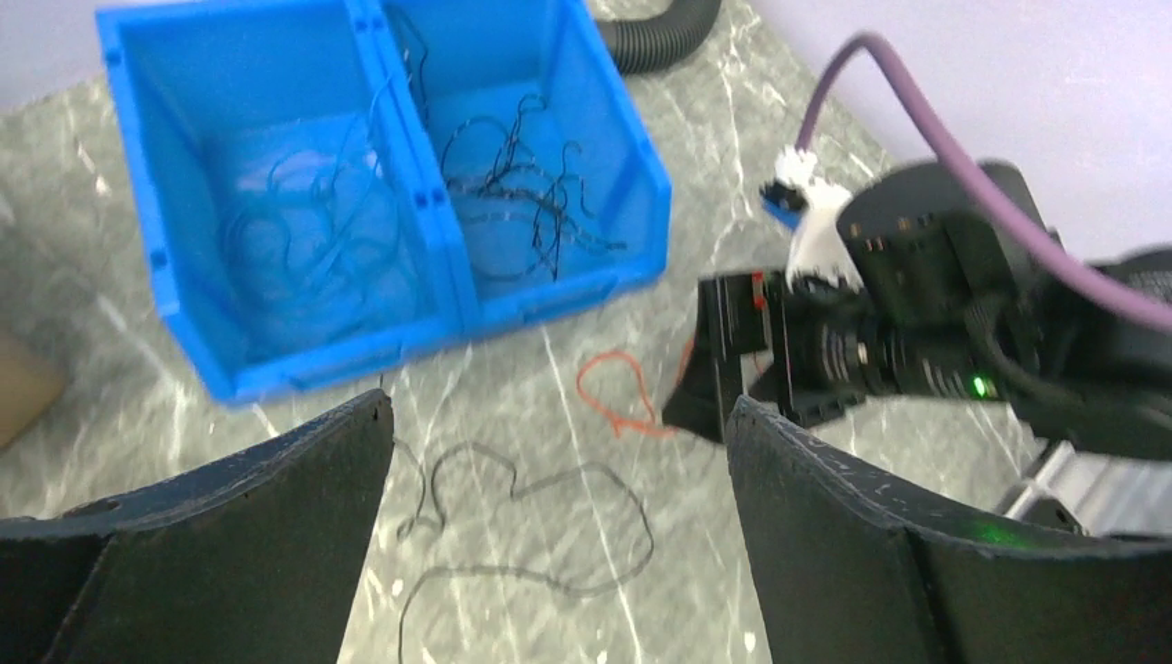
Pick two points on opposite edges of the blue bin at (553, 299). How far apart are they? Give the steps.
Actual size ≈ 30.3 cm
Edges: (138, 215), (634, 108)
Size in the image = √((634 - 138)² + (215 - 108)²) = 507 px
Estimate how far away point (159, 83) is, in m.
0.393
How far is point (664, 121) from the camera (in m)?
0.553
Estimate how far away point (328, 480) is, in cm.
11.0
